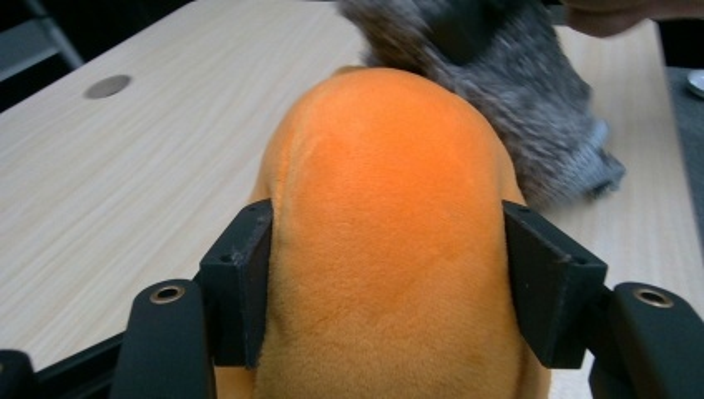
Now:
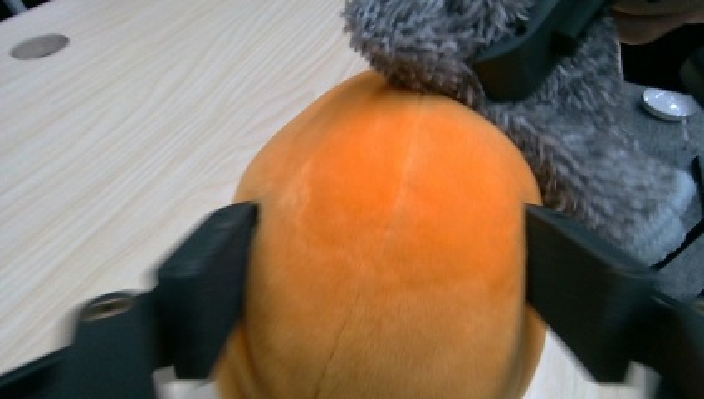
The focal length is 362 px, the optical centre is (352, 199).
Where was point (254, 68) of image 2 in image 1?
[296, 85]
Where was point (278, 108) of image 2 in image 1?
hidden
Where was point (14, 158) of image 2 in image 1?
[97, 181]
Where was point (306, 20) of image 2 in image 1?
[338, 37]
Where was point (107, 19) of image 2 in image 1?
[161, 56]
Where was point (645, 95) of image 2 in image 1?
[690, 78]
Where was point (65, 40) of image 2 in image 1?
[129, 79]
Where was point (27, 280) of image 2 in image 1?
[119, 281]
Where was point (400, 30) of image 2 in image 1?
moved
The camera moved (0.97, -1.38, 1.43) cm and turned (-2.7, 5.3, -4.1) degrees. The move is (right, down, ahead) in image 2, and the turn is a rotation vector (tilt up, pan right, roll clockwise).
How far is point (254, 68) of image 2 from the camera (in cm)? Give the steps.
In image 1: (296, 85)
Lens distortion: small
Corrected for the turn = (296, 85) rotated by (2.7, -5.3, 4.1) degrees = (269, 59)
Shift in x = 269 - 254 = 15 px
Pixels from centre = 269 - 352 = -83 px
Depth = (focal length × move right - pixels from centre × move ahead) / shift = (362 × 0.97 - (-83) × 1.43) / 15 = (351.14 - (-118.69)) / 15 = 469.83 / 15 = 31.3 cm
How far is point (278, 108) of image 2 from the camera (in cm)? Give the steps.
In image 1: hidden, so can't triangulate
Depth ≈ 28.1 cm
